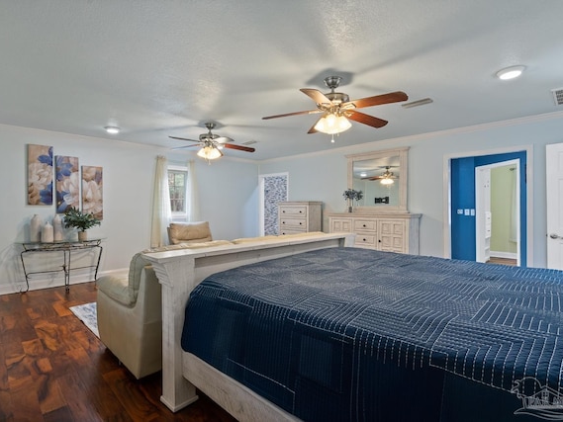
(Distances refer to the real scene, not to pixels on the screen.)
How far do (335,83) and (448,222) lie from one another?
3195 mm

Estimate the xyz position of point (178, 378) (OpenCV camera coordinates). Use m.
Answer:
(-0.63, 1.02, 1.77)

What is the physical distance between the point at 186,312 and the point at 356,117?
7.51ft

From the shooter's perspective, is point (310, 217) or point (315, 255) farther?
point (310, 217)

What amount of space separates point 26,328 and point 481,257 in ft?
23.2

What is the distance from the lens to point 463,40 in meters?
2.14

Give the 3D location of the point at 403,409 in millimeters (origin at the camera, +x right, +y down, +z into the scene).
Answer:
(380, 625, 945)

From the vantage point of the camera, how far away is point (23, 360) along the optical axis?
229 centimetres

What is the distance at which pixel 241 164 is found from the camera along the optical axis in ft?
23.7

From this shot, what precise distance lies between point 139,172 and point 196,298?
4.47 metres

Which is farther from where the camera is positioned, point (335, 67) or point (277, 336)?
point (335, 67)

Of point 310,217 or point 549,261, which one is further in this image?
point 310,217

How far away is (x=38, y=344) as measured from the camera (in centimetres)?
256

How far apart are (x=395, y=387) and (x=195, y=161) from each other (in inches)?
236

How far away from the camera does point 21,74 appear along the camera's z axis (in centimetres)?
246

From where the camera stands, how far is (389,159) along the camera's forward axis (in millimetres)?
5327

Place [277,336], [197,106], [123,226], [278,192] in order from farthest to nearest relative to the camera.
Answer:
[278,192] → [123,226] → [197,106] → [277,336]

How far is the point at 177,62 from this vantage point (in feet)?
7.71

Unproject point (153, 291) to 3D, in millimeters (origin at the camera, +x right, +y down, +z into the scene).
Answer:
(-879, 549, 1980)

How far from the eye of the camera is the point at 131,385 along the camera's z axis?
2015 millimetres

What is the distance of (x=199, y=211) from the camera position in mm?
6316

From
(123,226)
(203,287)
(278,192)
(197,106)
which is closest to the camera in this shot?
(203,287)

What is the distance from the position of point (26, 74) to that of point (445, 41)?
340 centimetres
